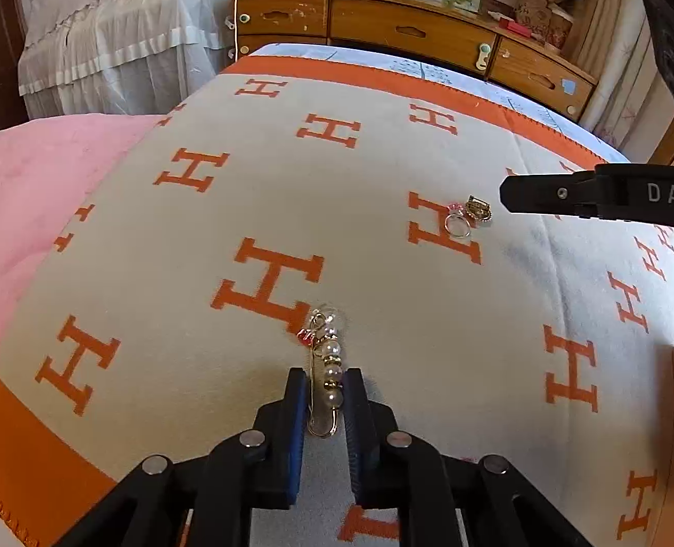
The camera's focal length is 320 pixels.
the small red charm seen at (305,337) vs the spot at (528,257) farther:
spot at (528,257)
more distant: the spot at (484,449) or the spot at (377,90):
spot at (377,90)
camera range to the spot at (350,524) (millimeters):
93
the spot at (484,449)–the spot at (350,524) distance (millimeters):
66
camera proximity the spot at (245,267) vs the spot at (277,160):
spot at (245,267)
